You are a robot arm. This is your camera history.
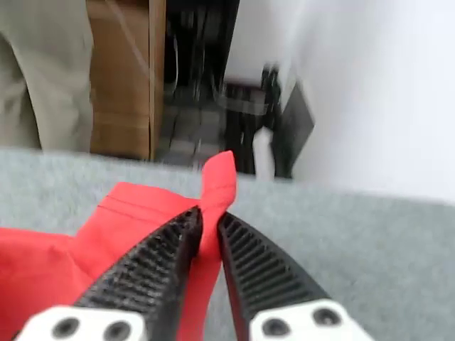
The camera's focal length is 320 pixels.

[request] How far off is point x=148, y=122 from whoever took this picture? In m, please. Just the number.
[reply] 1.139
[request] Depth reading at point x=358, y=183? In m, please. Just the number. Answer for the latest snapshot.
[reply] 0.820
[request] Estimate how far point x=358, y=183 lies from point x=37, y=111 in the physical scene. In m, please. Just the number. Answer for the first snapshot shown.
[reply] 0.810
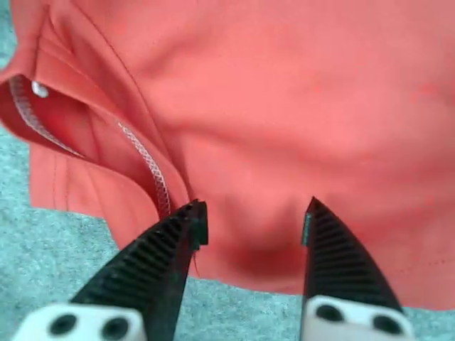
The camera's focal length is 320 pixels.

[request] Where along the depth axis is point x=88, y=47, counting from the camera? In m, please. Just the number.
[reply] 0.130
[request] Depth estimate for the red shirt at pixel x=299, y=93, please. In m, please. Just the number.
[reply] 0.131
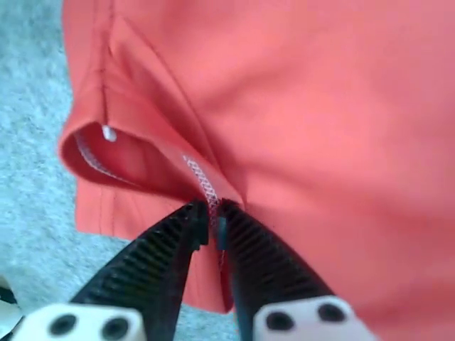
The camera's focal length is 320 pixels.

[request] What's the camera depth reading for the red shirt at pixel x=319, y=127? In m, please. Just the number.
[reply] 0.112
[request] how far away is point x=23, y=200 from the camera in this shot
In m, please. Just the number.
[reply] 0.161
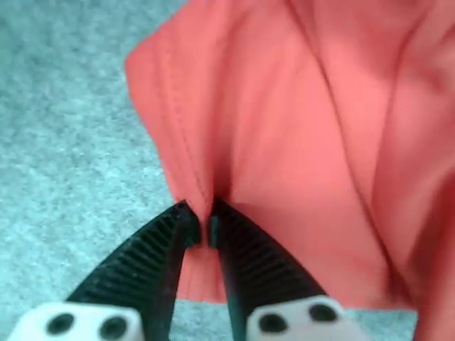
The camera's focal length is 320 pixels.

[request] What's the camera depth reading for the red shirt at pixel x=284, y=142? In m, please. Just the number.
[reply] 0.098
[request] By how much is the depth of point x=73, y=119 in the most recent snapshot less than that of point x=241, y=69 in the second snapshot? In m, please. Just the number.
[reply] 0.028
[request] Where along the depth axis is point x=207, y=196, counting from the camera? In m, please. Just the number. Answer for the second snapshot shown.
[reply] 0.152
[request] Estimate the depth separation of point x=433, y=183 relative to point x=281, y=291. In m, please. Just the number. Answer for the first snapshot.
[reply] 0.502
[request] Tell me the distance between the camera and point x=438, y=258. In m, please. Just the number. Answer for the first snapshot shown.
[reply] 0.465
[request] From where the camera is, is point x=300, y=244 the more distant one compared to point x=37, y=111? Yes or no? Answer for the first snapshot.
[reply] no
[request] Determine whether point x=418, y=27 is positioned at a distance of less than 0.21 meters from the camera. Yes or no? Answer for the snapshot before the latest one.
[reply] yes
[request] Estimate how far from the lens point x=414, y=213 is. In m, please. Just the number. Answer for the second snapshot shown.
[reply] 0.141
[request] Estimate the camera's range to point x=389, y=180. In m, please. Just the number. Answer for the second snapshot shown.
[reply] 0.139
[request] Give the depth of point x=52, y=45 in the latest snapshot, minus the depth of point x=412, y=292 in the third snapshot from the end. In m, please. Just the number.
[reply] -0.054
